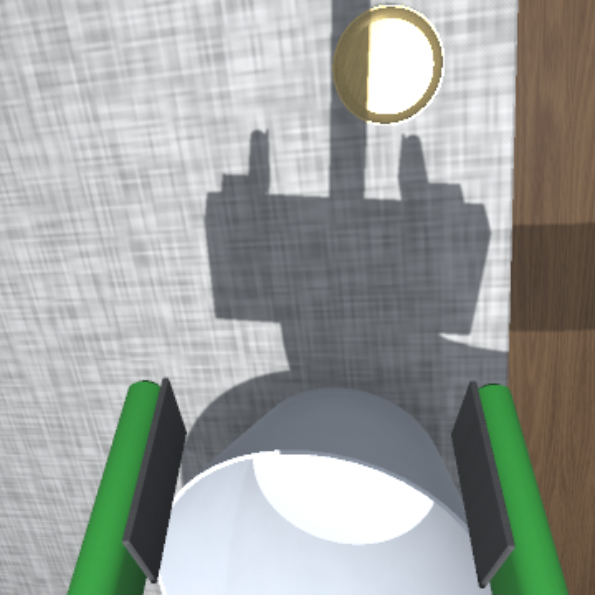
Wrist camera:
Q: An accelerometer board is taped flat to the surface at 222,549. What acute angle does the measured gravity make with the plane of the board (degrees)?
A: 15
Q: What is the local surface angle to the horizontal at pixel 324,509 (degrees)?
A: 0
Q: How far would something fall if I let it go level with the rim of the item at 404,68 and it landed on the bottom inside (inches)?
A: 0.4
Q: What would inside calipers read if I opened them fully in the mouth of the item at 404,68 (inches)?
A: 2.9
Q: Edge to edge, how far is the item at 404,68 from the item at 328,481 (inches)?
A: 8.5
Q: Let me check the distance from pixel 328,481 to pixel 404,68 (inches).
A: 14.7
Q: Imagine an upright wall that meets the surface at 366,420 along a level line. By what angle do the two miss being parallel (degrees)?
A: 15
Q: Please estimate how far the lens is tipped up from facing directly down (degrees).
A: 25
